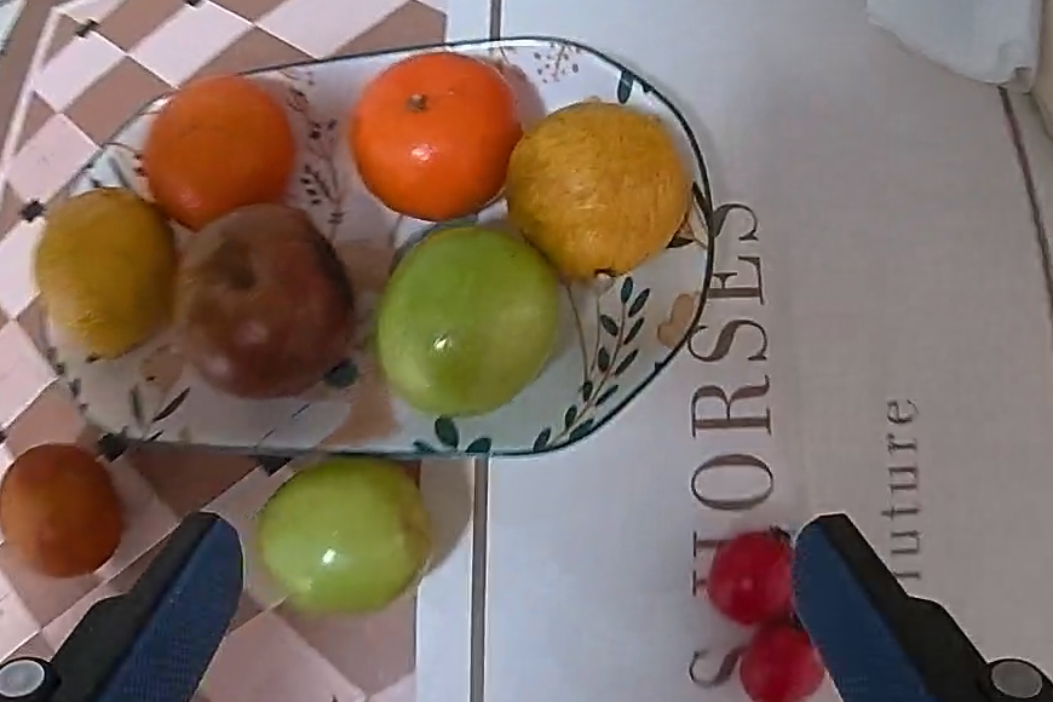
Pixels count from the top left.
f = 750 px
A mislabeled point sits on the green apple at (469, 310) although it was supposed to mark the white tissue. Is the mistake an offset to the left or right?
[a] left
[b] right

a

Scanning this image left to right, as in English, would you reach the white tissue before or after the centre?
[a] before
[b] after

b

